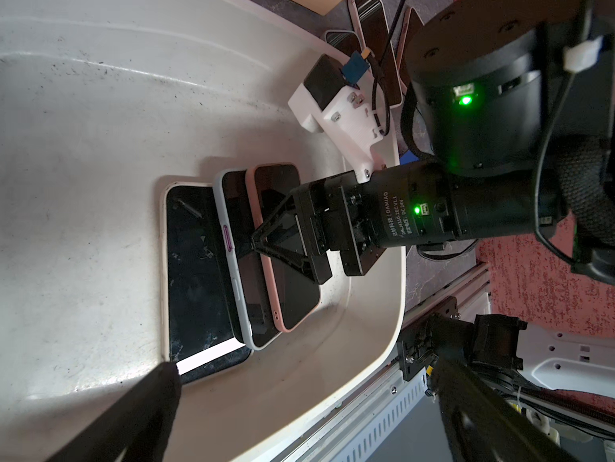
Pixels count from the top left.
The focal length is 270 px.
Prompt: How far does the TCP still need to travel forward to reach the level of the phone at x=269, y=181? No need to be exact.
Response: Roughly 171 mm ahead of the tips.

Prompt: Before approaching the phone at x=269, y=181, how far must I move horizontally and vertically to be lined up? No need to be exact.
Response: Slide 35 mm to the left and 7 mm up.

